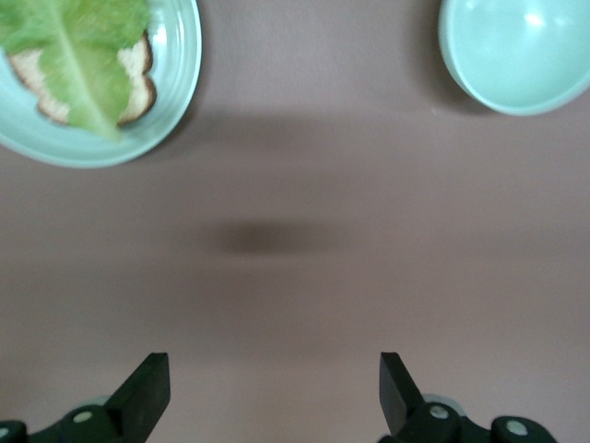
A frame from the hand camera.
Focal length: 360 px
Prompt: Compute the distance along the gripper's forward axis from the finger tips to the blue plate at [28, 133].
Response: 13 cm

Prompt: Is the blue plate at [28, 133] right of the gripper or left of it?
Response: left

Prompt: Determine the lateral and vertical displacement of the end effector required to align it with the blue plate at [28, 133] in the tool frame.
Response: left 21 cm / up 13 cm

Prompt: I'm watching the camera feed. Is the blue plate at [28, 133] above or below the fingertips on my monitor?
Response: above

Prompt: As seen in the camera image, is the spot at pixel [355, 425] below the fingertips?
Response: yes

